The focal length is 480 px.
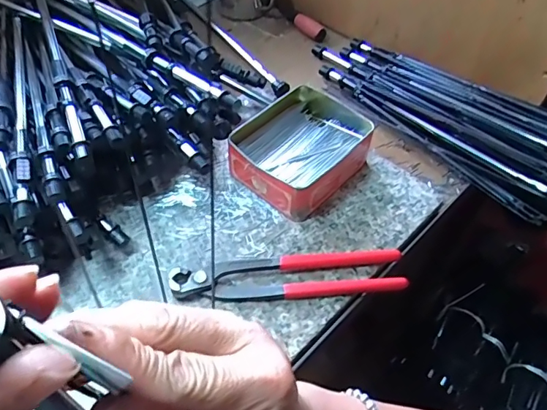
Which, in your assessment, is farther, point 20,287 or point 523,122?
point 523,122

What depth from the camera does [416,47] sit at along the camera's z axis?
0.625 m

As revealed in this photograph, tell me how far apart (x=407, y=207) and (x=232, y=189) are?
172 mm

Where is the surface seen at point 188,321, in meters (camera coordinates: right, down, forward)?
(-0.031, 0.043, 0.178)

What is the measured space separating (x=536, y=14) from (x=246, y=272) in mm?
389

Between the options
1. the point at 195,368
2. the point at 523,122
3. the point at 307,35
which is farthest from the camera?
the point at 307,35

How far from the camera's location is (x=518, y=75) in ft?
1.784

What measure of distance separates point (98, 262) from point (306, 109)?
263 mm

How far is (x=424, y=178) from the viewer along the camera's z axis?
1.780ft

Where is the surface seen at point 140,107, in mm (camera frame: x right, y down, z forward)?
(-115, -85, 416)

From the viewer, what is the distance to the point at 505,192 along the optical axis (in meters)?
0.480

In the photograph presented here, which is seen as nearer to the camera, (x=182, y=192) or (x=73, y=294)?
(x=73, y=294)

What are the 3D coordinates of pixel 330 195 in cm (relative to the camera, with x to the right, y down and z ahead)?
(5.5, -0.9, 46.7)

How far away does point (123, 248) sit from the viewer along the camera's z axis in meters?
0.436

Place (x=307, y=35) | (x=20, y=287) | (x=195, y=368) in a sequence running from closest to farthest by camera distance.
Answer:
(x=20, y=287) < (x=195, y=368) < (x=307, y=35)

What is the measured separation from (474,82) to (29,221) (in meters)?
0.506

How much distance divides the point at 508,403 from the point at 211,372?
0.947 m

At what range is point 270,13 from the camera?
0.726 m

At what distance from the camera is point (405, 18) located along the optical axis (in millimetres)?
611

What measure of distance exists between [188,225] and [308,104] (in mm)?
186

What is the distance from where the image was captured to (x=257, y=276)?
421 mm

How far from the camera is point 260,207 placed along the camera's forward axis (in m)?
0.467

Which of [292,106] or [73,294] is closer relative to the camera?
[73,294]
